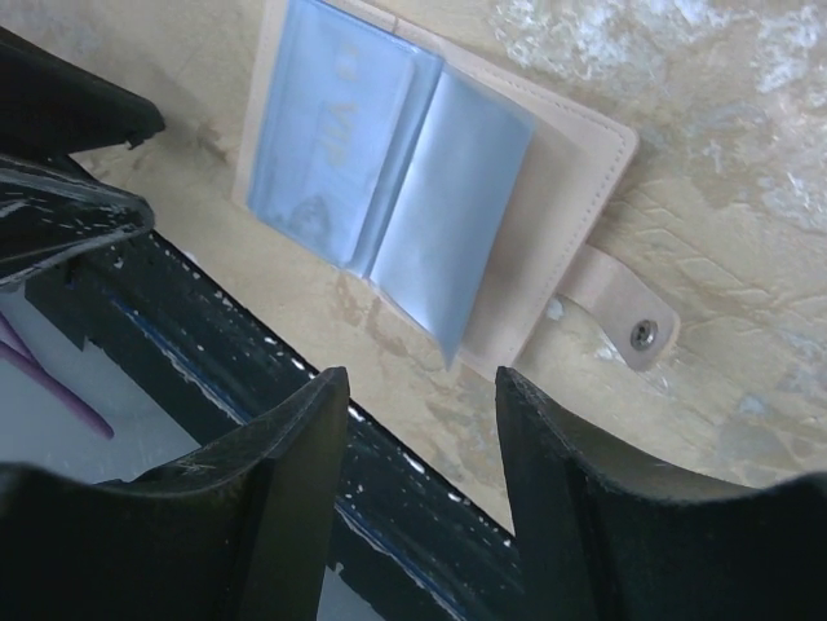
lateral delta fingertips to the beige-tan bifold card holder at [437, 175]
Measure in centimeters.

0.6 cm right

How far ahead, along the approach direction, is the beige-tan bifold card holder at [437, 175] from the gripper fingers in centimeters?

7.6 cm

